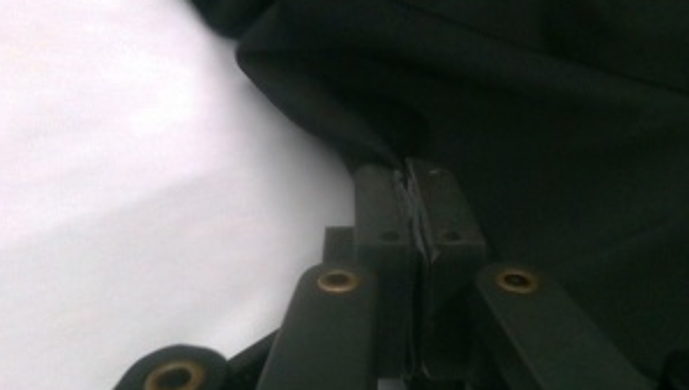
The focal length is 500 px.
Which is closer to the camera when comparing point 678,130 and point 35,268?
point 35,268

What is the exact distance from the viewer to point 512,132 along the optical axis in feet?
0.453

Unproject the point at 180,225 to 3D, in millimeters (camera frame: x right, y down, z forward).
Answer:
(-38, 7, 116)

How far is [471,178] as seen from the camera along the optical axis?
0.420 ft

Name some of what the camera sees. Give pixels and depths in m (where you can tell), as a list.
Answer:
- shorts [574, 68]
- tabletop [35, 181]: 0.110 m

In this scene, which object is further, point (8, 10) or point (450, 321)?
point (8, 10)

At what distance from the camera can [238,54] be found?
117 mm

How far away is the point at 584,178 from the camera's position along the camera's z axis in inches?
5.81

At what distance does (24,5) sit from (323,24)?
7.4 centimetres

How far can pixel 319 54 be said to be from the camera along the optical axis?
0.382 feet

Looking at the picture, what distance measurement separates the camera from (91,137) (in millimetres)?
116

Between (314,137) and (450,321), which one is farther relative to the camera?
(314,137)

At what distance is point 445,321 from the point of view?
0.254ft

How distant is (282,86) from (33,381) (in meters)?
0.078

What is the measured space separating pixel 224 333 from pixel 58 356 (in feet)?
0.107

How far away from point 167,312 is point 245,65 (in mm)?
58

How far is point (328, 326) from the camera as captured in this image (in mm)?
64

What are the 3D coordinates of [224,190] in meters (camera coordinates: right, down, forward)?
(-0.029, -0.001, 0.122)
